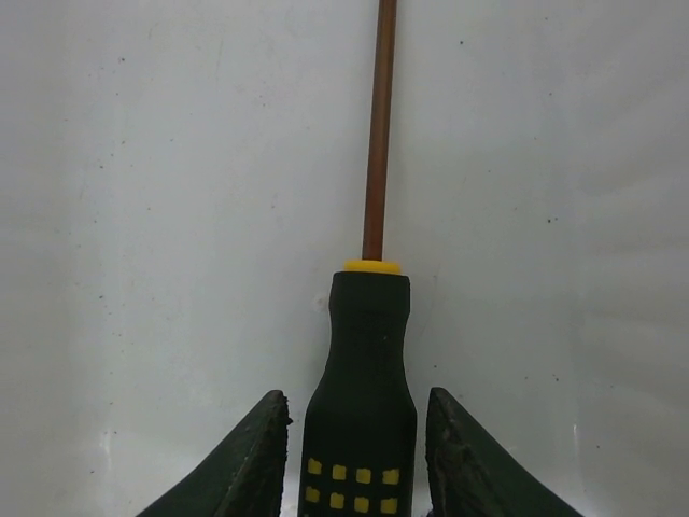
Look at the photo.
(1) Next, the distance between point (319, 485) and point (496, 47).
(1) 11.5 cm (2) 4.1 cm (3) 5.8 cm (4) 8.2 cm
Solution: 1
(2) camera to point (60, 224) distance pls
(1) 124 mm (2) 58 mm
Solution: 1
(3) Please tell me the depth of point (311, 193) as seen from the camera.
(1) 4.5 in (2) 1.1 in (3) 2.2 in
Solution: 1
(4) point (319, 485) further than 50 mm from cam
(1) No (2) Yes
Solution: 2
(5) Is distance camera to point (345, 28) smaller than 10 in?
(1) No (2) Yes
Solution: 2
